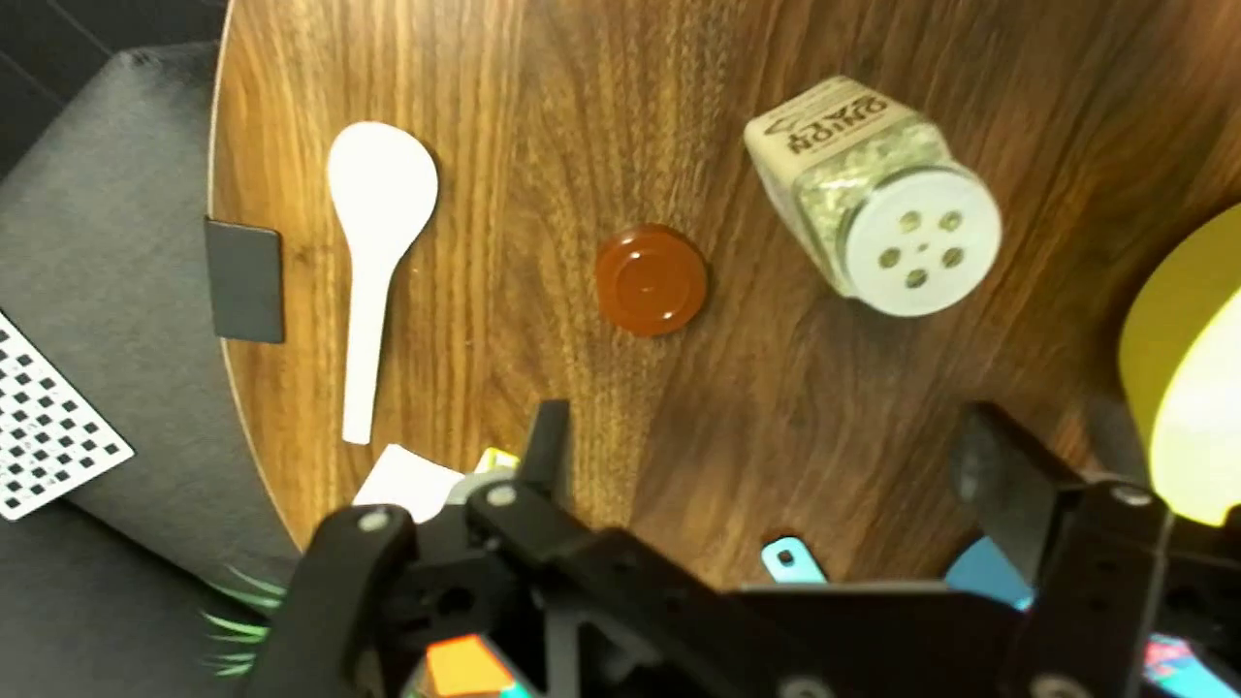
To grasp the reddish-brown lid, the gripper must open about 0.044 m.
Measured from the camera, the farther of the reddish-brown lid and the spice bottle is the reddish-brown lid.
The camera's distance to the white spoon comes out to 0.266 m.
